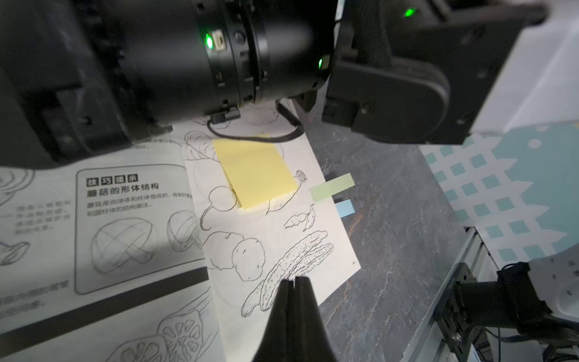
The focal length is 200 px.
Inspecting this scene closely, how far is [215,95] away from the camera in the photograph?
0.312 ft

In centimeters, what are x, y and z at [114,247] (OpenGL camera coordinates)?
(-11.9, -4.2, -14.0)

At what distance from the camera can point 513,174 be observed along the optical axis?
1.636 ft

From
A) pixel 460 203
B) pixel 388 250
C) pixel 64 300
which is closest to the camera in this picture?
pixel 64 300

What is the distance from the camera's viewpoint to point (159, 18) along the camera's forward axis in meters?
0.077

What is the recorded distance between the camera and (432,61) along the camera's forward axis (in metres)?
0.084

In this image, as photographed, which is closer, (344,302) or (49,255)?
(49,255)

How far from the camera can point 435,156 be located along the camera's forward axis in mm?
614

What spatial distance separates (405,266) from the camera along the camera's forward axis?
0.327m

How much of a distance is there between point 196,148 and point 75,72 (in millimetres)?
136

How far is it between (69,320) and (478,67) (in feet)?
0.778

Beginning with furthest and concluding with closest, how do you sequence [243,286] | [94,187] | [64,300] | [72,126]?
[243,286] > [94,187] > [64,300] > [72,126]

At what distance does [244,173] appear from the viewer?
216 mm

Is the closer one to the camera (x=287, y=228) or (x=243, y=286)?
(x=243, y=286)

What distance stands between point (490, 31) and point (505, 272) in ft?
1.333

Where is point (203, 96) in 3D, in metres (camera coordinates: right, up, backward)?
(-0.040, 0.036, -0.093)

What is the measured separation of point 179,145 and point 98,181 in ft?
0.210

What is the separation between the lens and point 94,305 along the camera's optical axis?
0.126 m

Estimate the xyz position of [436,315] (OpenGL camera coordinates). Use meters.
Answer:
(0.228, -0.195, -0.318)

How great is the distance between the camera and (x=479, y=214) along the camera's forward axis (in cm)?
55.6

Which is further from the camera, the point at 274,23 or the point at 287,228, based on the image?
the point at 287,228

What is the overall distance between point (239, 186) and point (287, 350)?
15.5 centimetres

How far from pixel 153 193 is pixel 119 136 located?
105mm
